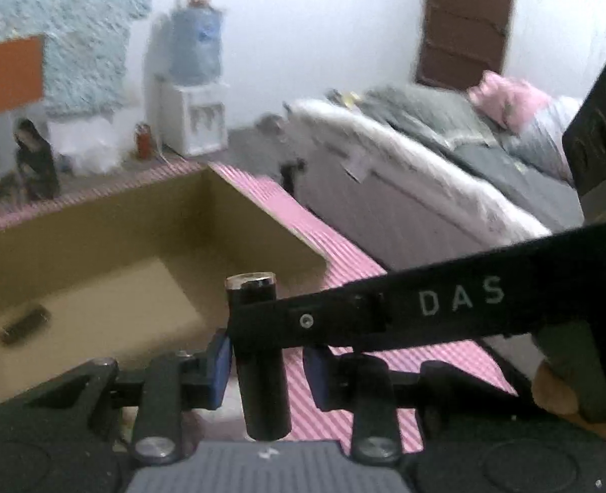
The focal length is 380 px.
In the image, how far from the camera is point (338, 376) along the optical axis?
0.10m

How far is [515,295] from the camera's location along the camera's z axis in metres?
0.07

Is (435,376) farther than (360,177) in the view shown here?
No

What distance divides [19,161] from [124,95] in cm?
84.3

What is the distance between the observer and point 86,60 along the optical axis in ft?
4.61

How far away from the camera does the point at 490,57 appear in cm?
233.7

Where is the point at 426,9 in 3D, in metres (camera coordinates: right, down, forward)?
(1.048, -1.901, 2.540)

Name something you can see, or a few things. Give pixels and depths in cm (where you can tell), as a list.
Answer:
- open cardboard box (113, 259): 40.8 cm
- pink striped table (440, 356)

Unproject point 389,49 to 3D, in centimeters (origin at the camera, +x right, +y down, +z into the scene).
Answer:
(67.5, -146.6, 253.1)

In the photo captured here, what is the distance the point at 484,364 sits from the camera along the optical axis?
377mm

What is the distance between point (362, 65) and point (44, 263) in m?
2.57

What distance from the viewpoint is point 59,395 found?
0.244 ft

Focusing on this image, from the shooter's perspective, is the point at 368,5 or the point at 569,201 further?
the point at 368,5

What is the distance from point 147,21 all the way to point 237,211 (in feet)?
5.38

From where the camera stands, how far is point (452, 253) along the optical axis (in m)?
0.68

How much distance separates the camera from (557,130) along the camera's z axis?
2.717 feet

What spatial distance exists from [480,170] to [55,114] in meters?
1.75

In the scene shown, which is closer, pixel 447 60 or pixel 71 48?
pixel 71 48
